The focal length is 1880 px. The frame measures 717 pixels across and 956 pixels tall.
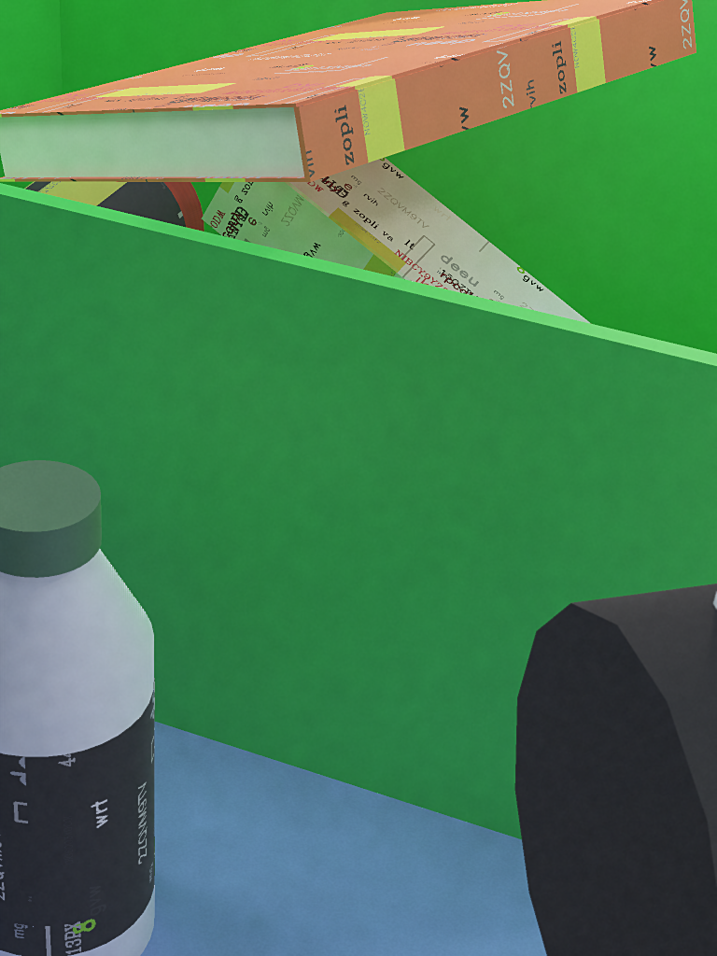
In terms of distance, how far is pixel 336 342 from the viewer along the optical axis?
19.40 inches

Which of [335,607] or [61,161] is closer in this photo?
[335,607]

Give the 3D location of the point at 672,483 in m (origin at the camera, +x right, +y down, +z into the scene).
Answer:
(0.079, 0.001, 0.475)

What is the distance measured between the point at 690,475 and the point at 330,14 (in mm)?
368

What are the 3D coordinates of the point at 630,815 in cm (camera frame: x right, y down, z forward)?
(4.4, 5.4, 30.1)

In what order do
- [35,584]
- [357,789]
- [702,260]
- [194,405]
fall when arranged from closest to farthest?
[35,584], [194,405], [357,789], [702,260]

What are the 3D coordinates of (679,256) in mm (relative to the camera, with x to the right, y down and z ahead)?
(131, -90, 768)

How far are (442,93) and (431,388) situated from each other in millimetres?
113

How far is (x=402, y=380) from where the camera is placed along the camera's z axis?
0.491 metres

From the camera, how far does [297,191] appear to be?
67.0 cm

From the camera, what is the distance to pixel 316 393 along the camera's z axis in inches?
19.83

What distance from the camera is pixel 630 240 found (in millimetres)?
772

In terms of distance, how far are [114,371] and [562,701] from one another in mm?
236

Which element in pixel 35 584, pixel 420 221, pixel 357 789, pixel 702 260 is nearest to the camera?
pixel 35 584

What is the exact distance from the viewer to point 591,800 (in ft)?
1.040

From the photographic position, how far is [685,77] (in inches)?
28.70

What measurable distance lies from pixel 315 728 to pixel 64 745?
129 millimetres

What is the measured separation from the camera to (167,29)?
0.805 m

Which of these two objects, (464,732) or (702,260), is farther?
(702,260)

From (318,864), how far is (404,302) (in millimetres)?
171

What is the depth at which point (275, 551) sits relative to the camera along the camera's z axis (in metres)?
0.537

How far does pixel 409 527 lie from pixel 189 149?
131mm

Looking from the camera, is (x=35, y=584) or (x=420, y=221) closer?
(x=35, y=584)
